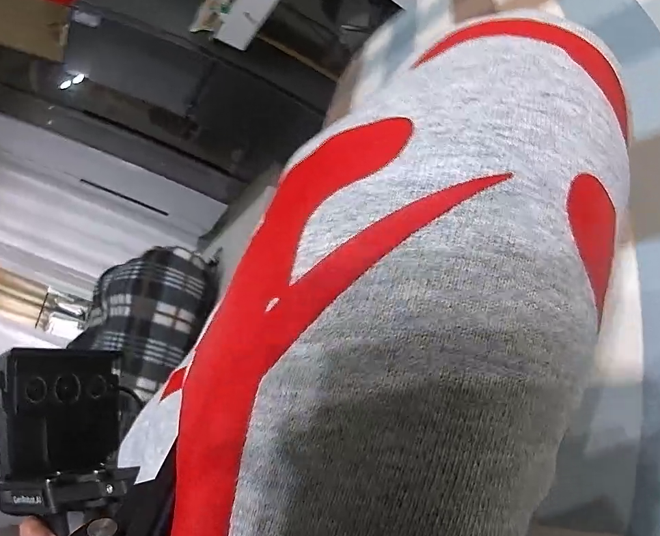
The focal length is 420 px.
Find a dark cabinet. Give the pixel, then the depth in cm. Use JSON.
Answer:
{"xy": [149, 61], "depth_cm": 156.7}

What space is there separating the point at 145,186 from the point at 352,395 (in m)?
2.96

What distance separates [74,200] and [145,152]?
95.6 cm

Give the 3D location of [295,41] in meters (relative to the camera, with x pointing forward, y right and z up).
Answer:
(1.616, -0.128, 0.985)

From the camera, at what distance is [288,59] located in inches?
64.83

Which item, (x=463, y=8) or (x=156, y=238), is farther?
(x=156, y=238)

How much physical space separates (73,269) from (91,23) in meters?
1.95

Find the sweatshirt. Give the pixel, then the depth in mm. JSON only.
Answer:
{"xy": [422, 374], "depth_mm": 59}

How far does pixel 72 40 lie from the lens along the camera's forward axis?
1.42 metres

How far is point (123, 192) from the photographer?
275.6 centimetres

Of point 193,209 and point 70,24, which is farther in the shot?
point 193,209

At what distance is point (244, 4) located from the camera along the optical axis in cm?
126.8

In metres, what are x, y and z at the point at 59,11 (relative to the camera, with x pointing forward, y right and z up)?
(1.505, -1.307, 1.389)

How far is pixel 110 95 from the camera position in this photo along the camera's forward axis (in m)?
1.89

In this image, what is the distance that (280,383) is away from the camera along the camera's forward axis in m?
0.07

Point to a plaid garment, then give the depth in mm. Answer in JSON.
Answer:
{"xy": [149, 321], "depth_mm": 397}

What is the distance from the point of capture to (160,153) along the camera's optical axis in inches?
91.95

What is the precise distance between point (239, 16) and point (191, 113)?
0.69 meters

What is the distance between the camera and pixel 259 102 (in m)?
1.78

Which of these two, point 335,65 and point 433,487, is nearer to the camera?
point 433,487
